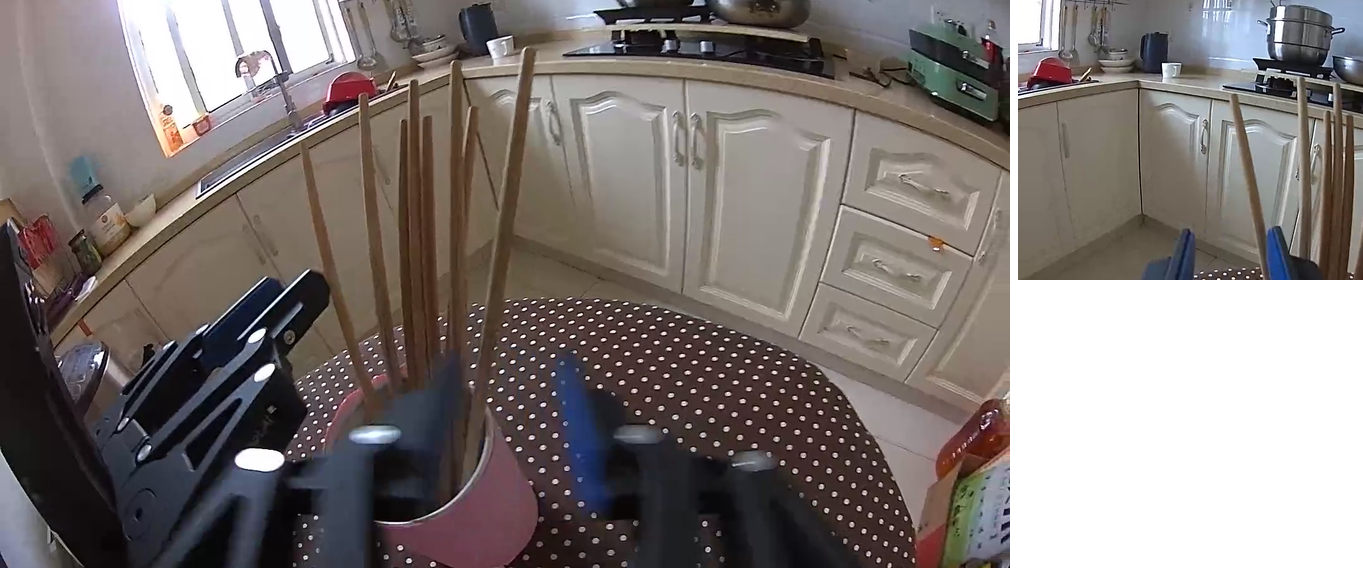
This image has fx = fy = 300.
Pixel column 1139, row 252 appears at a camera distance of 4 ft.
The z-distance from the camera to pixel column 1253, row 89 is 4 ft.
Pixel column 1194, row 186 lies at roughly 4 ft from the camera.
